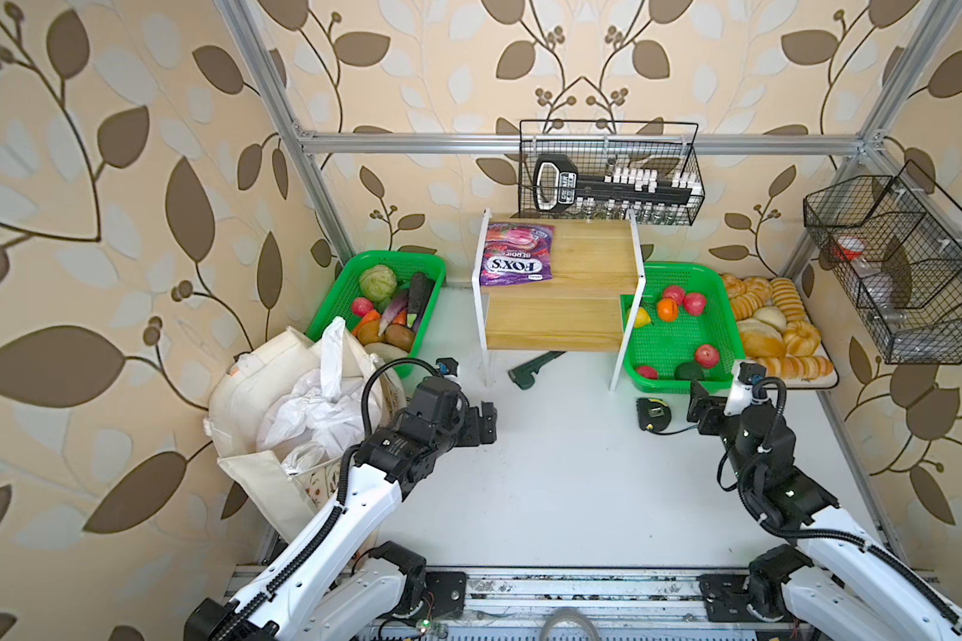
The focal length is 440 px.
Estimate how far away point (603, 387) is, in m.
1.02
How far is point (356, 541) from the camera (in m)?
0.49
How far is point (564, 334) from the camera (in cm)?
91.0
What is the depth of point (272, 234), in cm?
88.4
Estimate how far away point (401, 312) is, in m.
1.10
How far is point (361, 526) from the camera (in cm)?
49.3
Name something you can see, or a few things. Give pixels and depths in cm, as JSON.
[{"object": "purple Fox's candy bag", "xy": [507, 257], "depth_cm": 78.0}, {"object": "green cabbage", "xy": [377, 282], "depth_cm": 112.5}, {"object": "white wooden two-tier shelf", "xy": [537, 285], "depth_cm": 76.4}]
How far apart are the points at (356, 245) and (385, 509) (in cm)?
83.8
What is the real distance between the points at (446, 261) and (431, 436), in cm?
69.8
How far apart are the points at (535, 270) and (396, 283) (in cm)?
54.3
